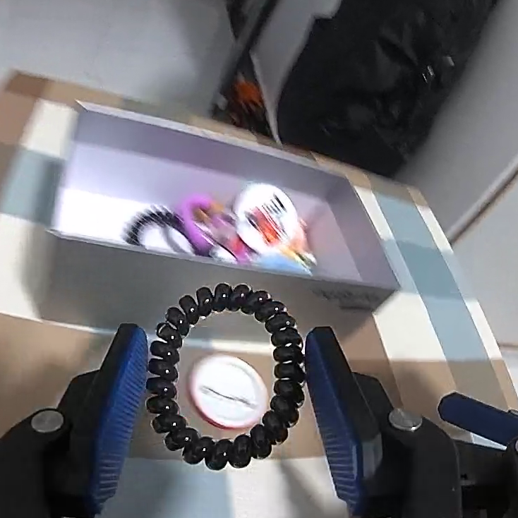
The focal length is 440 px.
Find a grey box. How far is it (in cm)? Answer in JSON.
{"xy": [128, 163], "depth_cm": 24.9}
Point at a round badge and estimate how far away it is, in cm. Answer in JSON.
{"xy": [230, 396], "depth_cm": 20.5}
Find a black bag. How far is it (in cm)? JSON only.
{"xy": [371, 77], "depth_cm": 53.0}
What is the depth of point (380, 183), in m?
0.437
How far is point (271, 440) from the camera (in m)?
0.107
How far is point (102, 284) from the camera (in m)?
0.178
